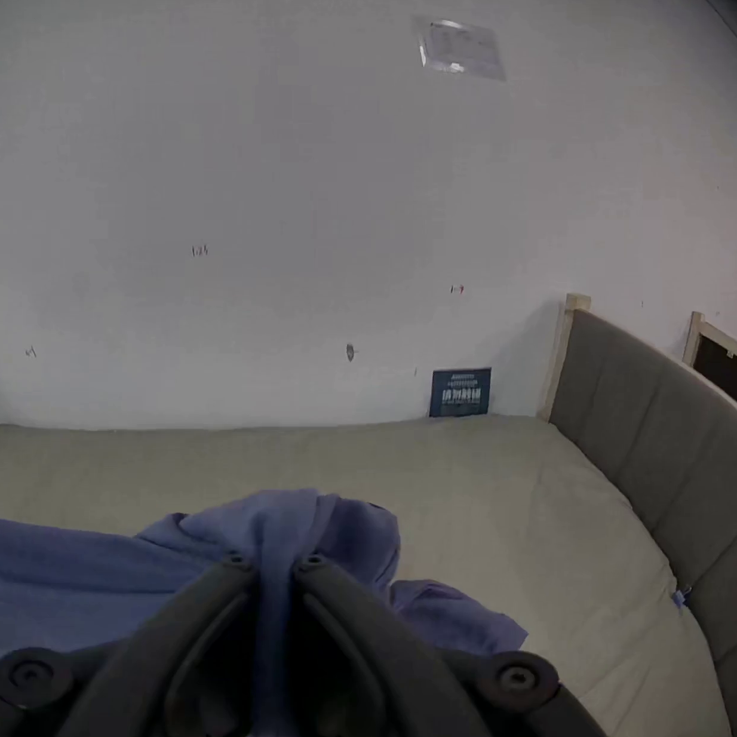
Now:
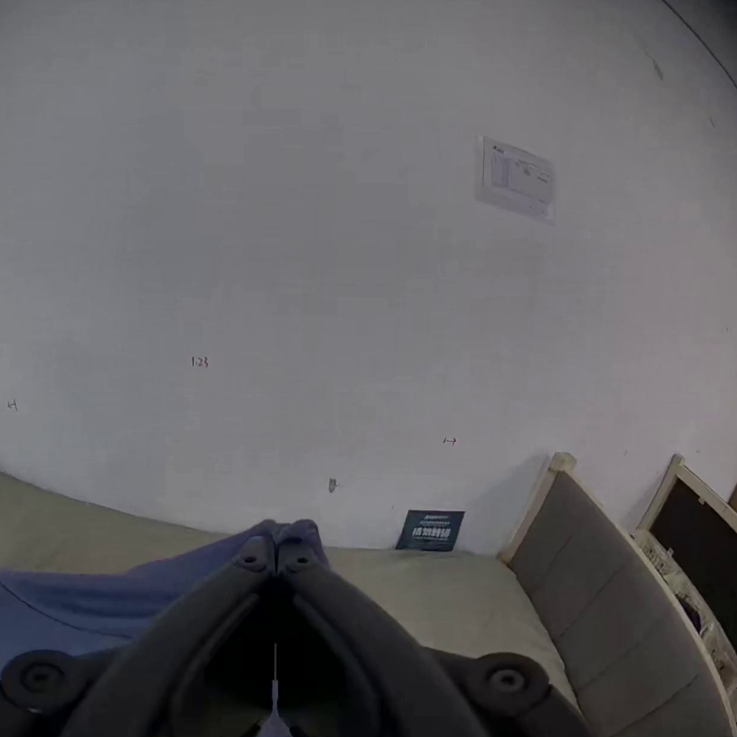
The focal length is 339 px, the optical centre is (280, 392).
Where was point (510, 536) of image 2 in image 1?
[543, 391]
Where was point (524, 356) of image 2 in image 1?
[509, 199]
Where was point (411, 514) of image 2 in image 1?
[437, 375]
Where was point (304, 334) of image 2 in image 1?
[292, 202]
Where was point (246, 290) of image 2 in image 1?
[231, 175]
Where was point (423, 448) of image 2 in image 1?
[432, 300]
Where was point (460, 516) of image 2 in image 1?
[487, 373]
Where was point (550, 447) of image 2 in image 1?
[561, 292]
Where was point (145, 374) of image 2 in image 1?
[150, 276]
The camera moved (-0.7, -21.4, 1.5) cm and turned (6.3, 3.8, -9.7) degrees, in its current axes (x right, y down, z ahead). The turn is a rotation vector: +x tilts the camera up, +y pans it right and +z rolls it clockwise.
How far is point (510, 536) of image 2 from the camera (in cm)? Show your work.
Same point in image 1: (543, 391)
Lens distortion: too large to triangulate
Depth by eye ≈ 82.2 cm
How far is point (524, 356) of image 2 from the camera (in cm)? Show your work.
Same point in image 1: (509, 199)
Lens distortion: too large to triangulate
Depth by eye ≈ 67.6 cm
